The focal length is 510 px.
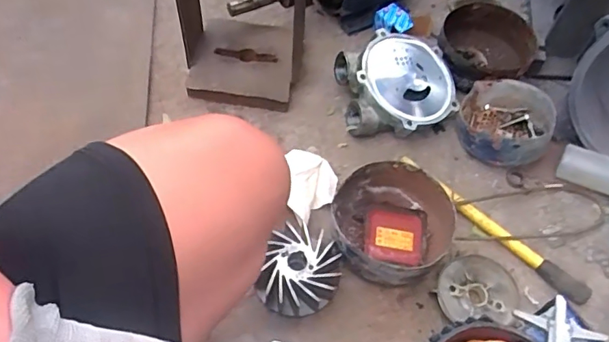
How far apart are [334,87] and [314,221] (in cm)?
30.5

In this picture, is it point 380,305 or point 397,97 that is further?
point 397,97

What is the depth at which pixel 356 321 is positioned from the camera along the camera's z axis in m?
0.808

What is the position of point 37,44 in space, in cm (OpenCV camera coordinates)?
(-55.7, -26.4, 106.9)

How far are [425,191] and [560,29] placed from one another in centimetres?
50.2

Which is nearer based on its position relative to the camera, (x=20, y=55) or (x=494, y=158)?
(x=494, y=158)

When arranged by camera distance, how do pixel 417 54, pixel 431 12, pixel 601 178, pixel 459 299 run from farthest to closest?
pixel 431 12
pixel 417 54
pixel 601 178
pixel 459 299

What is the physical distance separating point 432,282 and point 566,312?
0.258m

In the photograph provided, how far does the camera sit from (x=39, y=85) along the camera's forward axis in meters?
1.066

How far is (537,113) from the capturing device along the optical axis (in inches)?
39.48

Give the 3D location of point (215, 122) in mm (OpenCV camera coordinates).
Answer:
(-81, -44, 463)

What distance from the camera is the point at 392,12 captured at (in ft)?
3.604

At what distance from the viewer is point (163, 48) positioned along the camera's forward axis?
3.704 ft

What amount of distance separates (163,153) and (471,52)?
2.855 feet

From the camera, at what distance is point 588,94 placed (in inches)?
39.63

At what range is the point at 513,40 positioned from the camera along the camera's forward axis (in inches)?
43.56

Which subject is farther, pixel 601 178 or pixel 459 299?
pixel 601 178

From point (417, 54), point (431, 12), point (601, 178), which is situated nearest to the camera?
point (601, 178)

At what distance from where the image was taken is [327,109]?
102.7 centimetres

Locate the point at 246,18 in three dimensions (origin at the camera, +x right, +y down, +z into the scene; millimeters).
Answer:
(-129, -340, 1142)

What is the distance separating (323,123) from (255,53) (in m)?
0.203

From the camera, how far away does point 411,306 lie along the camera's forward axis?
81.6cm

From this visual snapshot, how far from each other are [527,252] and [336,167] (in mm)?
357
